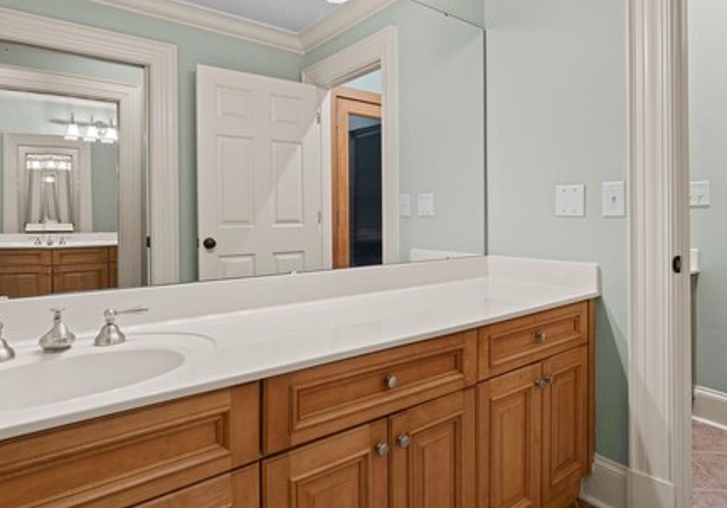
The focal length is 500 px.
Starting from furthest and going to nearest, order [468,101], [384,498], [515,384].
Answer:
1. [468,101]
2. [515,384]
3. [384,498]

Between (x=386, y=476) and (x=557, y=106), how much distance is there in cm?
144

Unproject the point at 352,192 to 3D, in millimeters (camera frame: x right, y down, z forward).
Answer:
(-34, -236, 1885)

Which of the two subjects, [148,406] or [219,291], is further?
[219,291]

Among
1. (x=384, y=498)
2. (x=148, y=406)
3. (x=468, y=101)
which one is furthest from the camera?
(x=468, y=101)

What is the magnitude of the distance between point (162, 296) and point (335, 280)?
22.4 inches

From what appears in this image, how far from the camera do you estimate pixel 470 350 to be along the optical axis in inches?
53.9

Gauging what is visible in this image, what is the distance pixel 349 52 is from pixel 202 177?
0.72m

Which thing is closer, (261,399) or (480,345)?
(261,399)

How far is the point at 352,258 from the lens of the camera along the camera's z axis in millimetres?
1879

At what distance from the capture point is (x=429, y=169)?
6.73 ft

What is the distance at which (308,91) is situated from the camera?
1737 mm

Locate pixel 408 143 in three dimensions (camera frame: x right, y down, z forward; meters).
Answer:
(0.19, -0.46, 2.00)

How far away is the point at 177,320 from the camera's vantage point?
1478 millimetres

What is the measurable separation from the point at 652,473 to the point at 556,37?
63.6 inches

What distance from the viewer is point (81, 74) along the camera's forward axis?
1369mm

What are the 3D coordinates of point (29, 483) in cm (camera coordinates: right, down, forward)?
(-49, 34, 82)

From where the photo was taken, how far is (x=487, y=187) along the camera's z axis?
2.16m

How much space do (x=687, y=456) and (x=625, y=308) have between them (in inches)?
20.6

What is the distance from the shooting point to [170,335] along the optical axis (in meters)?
1.30

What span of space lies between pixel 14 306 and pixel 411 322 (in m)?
0.96

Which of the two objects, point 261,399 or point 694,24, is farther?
point 694,24

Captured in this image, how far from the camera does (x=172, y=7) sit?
1.48 meters
